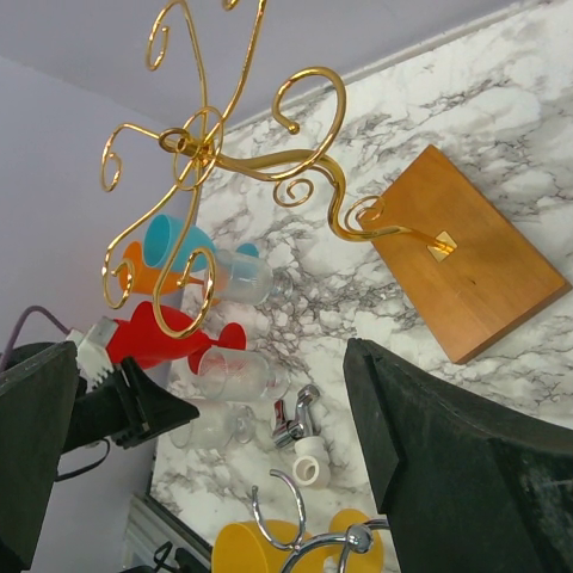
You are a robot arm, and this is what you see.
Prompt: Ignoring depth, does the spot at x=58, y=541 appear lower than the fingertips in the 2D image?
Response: Yes.

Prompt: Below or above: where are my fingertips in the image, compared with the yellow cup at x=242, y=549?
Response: The fingertips appear above the yellow cup at x=242, y=549 in the image.

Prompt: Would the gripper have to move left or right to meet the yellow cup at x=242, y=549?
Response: Easy: right.

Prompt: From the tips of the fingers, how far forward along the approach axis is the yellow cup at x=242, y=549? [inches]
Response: 0.7 inches along the approach axis.

